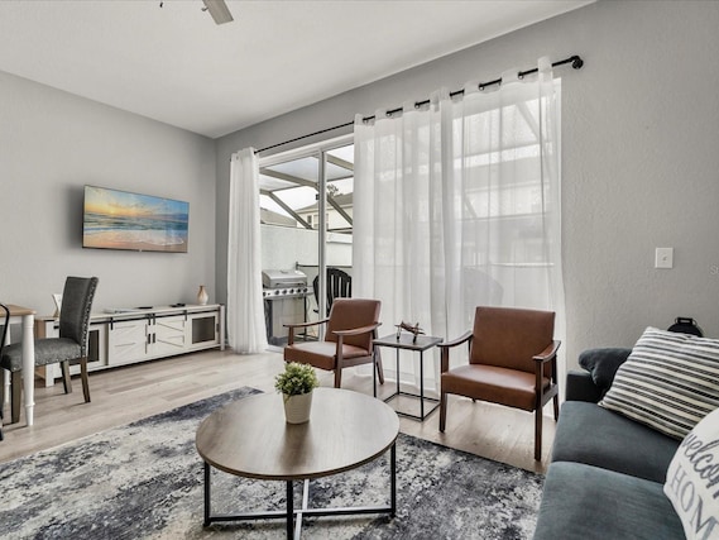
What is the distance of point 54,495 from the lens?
66.9 inches

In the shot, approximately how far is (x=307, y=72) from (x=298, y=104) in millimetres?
721

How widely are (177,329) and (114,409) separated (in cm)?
164

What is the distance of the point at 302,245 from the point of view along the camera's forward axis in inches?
179

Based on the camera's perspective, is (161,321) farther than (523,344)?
Yes

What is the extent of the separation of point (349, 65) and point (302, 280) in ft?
7.86

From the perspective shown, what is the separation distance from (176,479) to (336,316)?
70.2 inches

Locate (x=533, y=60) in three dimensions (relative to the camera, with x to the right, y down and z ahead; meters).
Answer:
(1.27, -1.52, 2.77)

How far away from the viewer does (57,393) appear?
311cm

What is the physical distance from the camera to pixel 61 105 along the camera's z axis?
3746 millimetres

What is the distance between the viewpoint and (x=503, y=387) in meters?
2.06

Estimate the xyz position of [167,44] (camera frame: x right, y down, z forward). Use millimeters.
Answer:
(-1525, -1784, 2985)

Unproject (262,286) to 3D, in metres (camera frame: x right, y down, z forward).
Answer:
(-1.21, 0.20, 4.68)

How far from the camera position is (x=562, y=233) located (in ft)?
8.73

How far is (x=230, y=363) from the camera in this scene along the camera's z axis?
410cm

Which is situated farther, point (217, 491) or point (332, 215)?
point (332, 215)

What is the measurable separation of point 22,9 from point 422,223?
10.6ft

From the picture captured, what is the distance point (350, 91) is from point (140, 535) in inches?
147

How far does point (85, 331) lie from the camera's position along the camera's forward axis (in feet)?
9.52

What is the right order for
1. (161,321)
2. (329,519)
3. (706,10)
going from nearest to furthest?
(329,519) → (706,10) → (161,321)

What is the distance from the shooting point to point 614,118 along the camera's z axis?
2.47 metres

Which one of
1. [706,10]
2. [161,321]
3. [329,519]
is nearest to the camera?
[329,519]
